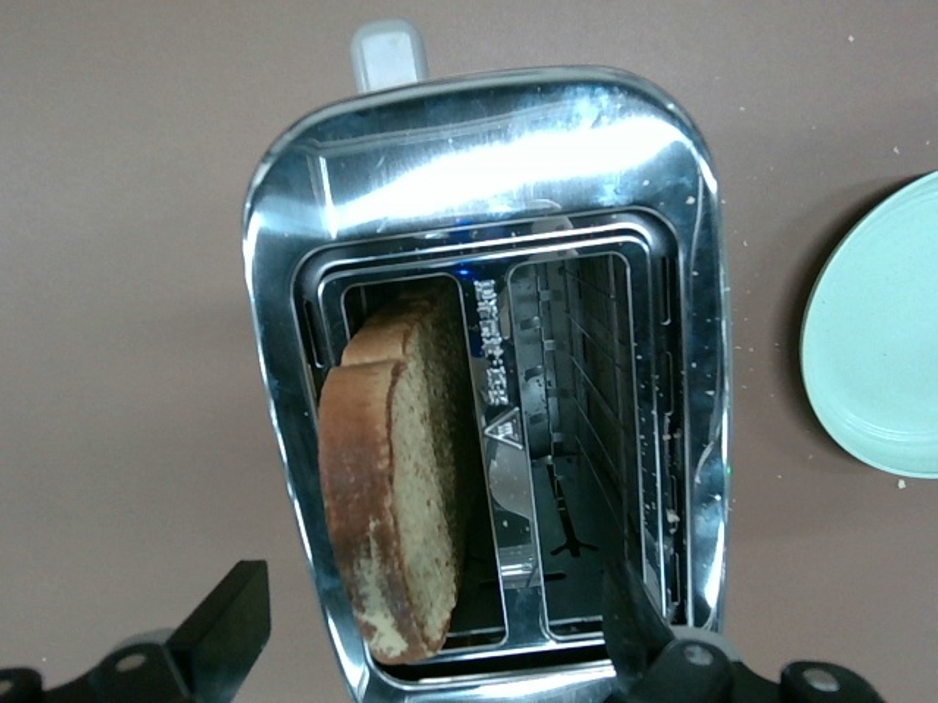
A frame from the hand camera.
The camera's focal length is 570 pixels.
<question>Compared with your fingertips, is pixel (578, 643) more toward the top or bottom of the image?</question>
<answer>bottom</answer>
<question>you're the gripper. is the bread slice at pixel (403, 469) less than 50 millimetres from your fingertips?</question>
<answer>yes</answer>
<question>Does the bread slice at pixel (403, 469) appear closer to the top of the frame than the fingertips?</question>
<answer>yes</answer>
